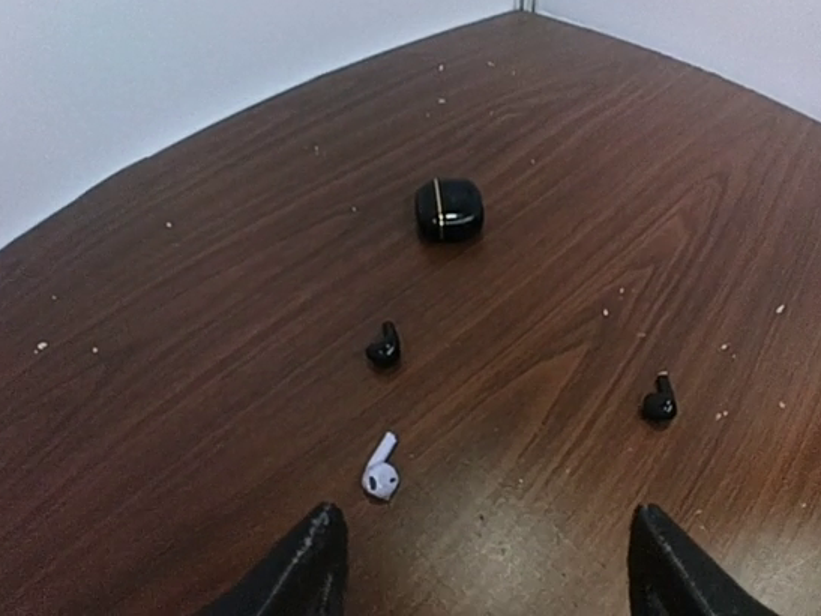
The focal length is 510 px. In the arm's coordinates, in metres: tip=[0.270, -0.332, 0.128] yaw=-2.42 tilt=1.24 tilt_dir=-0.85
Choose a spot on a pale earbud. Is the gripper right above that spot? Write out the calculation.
Pale earbud: pixel (381, 469)
Going straight down, the gripper lands at: (480, 615)
Error right in the image ≈ -0.046 m
Error up in the image ≈ 0.063 m
Image right, in the arm's axes = (cos(yaw), sin(yaw)) = (cos(-2.42), sin(-2.42)) = (-0.751, -0.661)
Image up, in the arm's axes = (-sin(yaw), cos(yaw)) = (0.661, -0.751)
Move = error right * image right + error up * image up = -0.046 * (-0.751, -0.661) + 0.063 * (0.661, -0.751) = (0.076, -0.017) m
Goal = tip + move = (0.270, -0.332) + (0.076, -0.017) = (0.346, -0.349) m
Distance to move = sqrt(0.076^2 + (-0.017)^2) = 0.078 m
Lined up (within 0.02 m)? 0.078 >= 0.02, so no
